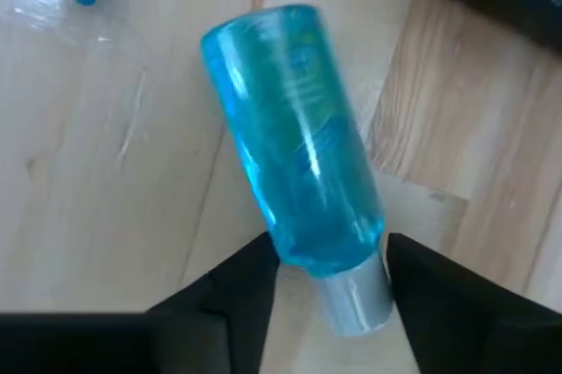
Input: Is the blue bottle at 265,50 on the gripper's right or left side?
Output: left
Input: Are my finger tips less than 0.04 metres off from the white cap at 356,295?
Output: Yes
